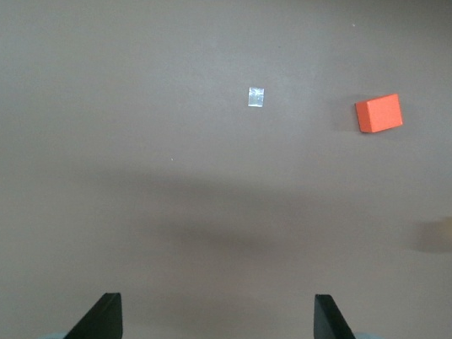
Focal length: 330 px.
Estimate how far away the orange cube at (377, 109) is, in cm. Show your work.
True size ≈ 5.1 cm
Opposite edges: (375, 97), (383, 130)
Size in pixels = √((383 − 375)² + (130 − 97)²) = 34 px
Depth = focal length × true size ÷ size in pixels = 330 × 5.1 ÷ 34 = 49.5 cm
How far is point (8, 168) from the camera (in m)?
0.545
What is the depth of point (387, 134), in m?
0.550
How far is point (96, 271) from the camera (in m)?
0.580
